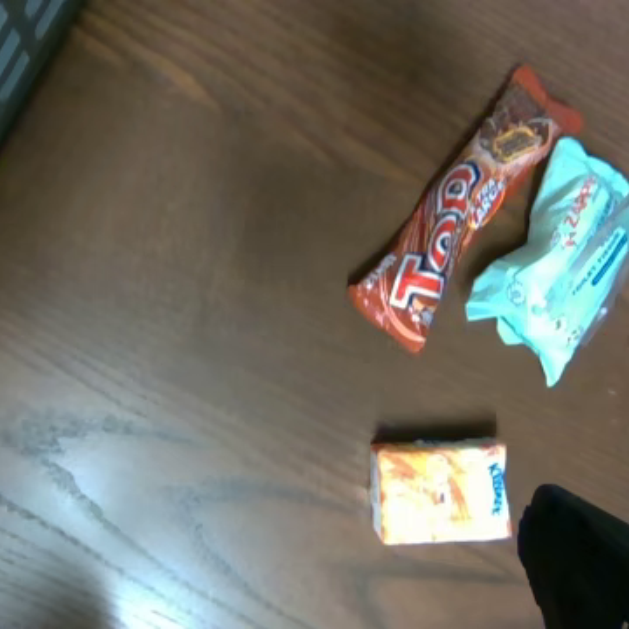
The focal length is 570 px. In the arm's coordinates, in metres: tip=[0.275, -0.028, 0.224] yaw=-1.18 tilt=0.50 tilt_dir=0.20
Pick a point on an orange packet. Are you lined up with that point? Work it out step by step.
Orange packet: pixel (397, 294)
Going straight down, the gripper lands at: (206, 388)
Offset right in the image ≈ 0.104 m
Offset up in the image ≈ 0.053 m
Image right, in the arm's axes = (cos(yaw), sin(yaw)) = (cos(-1.18), sin(-1.18)) = (0.381, -0.925)
Image up, in the arm's axes = (-sin(yaw), cos(yaw)) = (0.925, 0.381)
Move = offset right × image right + offset up × image up = 0.104 × (0.381, -0.925) + 0.053 × (0.925, 0.381) = (0.089, -0.076) m
Goal = tip + move = (0.275, -0.028) + (0.089, -0.076) = (0.364, -0.104) m
Length of the move = √(0.089² + (-0.076)²) = 0.117 m
Lined up (within 0.02 m)? 0.117 ≥ 0.02, so no
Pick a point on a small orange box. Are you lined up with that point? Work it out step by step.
Small orange box: pixel (441, 500)
Going straight down, the gripper lands at: (206, 388)
Offset right in the image ≈ 0.126 m
Offset up in the image ≈ -0.058 m
Image right, in the arm's axes = (cos(yaw), sin(yaw)) = (cos(-1.18), sin(-1.18)) = (0.381, -0.925)
Image up, in the arm's axes = (-sin(yaw), cos(yaw)) = (0.925, 0.381)
Move = offset right × image right + offset up × image up = 0.126 × (0.381, -0.925) + (-0.058) × (0.925, 0.381) = (-0.006, -0.139) m
Goal = tip + move = (0.275, -0.028) + (-0.006, -0.139) = (0.269, -0.167) m
Length of the move = √((-0.006)² + (-0.139)²) = 0.139 m
Lined up (within 0.02 m)? 0.139 ≥ 0.02, so no
